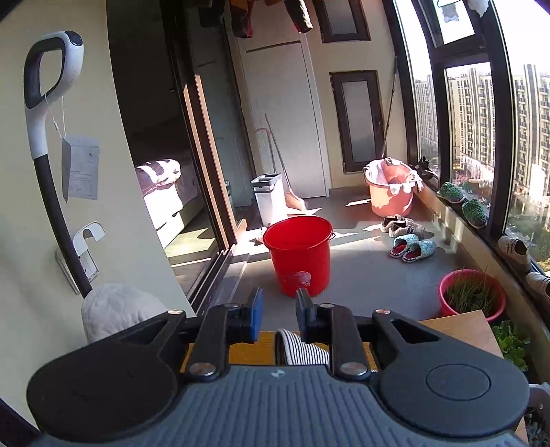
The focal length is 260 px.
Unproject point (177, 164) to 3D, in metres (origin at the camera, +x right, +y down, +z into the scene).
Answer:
(-0.808, -0.552, 1.895)

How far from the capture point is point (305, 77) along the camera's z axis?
6.409ft

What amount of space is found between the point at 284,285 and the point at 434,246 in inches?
36.74

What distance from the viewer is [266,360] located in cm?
40.9

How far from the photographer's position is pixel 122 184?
68.5cm

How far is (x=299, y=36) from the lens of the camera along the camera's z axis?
176.3 cm

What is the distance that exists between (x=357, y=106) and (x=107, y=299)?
235.1 cm

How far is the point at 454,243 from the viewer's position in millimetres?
1326

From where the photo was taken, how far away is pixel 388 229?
164.3cm

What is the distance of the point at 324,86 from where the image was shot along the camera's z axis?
2003 millimetres

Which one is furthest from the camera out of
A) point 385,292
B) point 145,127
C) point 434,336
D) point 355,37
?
point 355,37

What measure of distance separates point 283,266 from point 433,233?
3.600ft

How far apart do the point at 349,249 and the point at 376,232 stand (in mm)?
280

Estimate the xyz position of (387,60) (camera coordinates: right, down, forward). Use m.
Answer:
(0.987, -1.562, 1.772)

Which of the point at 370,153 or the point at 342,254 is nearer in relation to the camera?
the point at 342,254

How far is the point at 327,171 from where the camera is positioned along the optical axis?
236.3 centimetres

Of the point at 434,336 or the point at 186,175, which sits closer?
the point at 434,336

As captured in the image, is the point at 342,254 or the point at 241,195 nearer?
the point at 342,254

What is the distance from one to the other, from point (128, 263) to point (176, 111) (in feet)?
3.617

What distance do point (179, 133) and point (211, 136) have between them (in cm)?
23.1

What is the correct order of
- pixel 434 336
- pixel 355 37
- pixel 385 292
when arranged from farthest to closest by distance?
pixel 355 37 → pixel 385 292 → pixel 434 336

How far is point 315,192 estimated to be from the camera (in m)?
2.451

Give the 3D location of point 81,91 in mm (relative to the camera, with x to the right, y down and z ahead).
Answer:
(-554, -397, 477)
